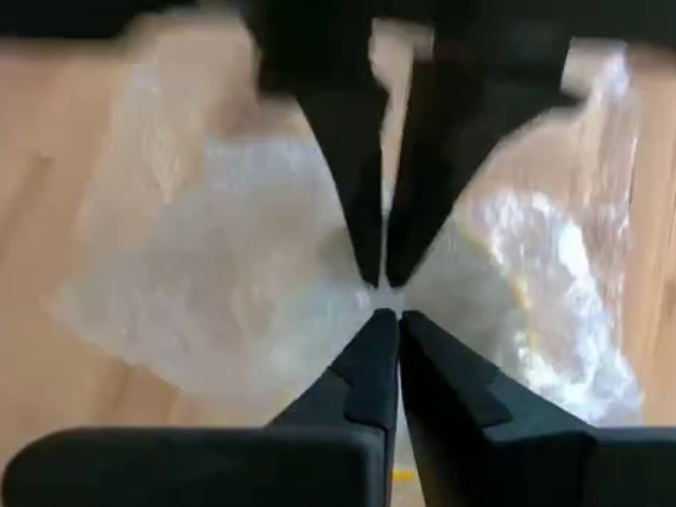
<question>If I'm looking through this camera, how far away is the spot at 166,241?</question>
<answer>9.7 in.</answer>
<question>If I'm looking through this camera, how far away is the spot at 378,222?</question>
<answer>4.5 in.</answer>
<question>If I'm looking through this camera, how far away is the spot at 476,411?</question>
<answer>2.4 in.</answer>
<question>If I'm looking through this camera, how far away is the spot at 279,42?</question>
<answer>3.2 in.</answer>
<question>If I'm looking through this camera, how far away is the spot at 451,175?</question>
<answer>4.2 in.</answer>
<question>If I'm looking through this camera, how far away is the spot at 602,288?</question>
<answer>9.4 in.</answer>
